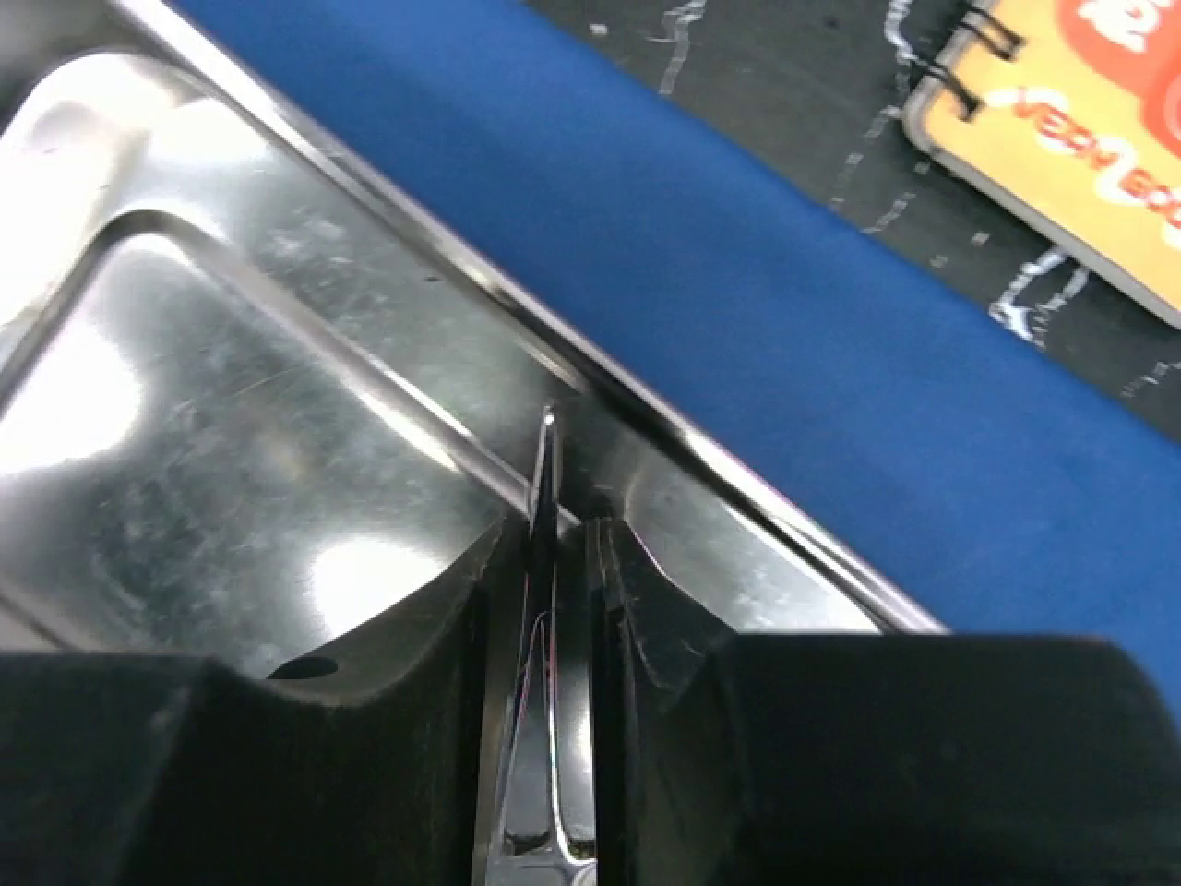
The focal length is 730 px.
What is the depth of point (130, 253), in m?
0.148
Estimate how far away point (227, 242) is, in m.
0.147
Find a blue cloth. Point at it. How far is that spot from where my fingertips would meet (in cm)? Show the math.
Where the fingertips would meet: at (552, 531), depth ~ 14.9 cm
Blue cloth: at (1002, 490), depth ~ 15.0 cm
Forward = object depth - fingertip depth = 15.0 - 14.9 = 0.1 cm
Right of the fingertips ~ 9.4 cm
Down from the fingertips ~ -0.8 cm
Straight-line distance = sqrt(forward**2 + right**2 + down**2) = sqrt(0.1**2 + 9.4**2 + (-0.8)**2) = 9.4 cm
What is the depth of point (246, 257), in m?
0.148
